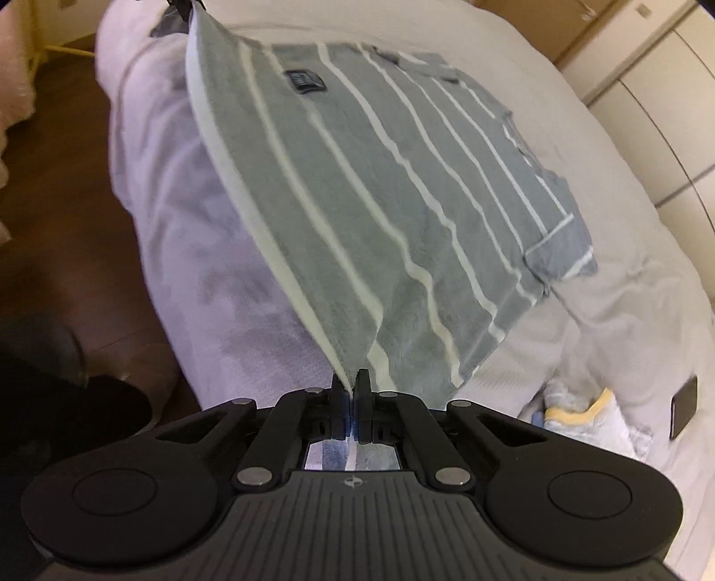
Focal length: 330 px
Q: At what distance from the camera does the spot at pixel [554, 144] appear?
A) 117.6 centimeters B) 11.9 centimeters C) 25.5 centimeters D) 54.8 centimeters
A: D) 54.8 centimeters
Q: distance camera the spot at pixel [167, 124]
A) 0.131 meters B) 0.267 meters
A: B) 0.267 meters
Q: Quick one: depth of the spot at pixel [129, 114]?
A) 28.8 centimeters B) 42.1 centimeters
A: A) 28.8 centimeters
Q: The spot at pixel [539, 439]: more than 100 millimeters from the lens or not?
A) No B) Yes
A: A) No
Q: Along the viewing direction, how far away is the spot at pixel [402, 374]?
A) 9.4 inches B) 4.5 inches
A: A) 9.4 inches
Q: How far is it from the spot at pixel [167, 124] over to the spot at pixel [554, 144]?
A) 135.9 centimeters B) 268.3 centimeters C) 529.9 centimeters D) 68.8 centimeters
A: D) 68.8 centimeters
